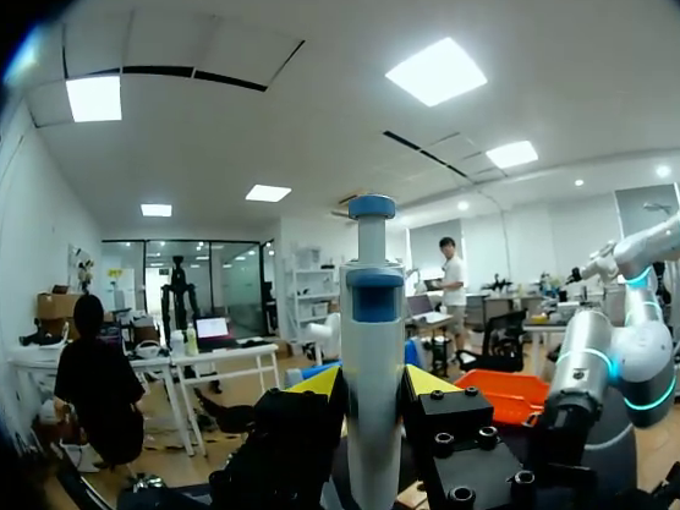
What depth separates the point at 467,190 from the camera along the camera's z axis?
12.277ft

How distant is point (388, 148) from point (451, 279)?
167.7 cm

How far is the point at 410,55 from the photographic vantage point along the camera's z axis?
4.477 feet

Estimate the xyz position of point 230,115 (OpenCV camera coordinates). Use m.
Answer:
(-1.013, -1.252, 1.949)

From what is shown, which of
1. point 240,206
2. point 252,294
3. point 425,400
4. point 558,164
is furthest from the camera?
point 252,294

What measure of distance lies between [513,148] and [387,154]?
4.997 ft

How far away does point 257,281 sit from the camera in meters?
5.94

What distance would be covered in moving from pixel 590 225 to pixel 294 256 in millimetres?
5724

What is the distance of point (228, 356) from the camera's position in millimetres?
1544

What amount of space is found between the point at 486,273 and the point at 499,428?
503.0 centimetres

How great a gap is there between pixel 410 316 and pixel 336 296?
3040 mm

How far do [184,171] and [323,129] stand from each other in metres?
1.90

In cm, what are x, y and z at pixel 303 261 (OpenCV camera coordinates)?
(-70.9, 11.7, 507.7)

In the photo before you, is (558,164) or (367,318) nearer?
(367,318)

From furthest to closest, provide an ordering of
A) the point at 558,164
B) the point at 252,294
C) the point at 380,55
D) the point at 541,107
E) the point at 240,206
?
the point at 252,294
the point at 240,206
the point at 558,164
the point at 541,107
the point at 380,55

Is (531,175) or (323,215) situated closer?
(531,175)

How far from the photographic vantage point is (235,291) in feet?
18.30

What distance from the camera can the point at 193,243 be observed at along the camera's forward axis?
5.19 metres

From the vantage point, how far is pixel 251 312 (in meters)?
5.71

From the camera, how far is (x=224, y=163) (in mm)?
2785

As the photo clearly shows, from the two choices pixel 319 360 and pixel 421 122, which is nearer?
pixel 319 360

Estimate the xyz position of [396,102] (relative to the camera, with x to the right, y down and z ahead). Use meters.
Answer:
(0.447, -1.327, 1.921)

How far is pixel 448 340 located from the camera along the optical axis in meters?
2.69
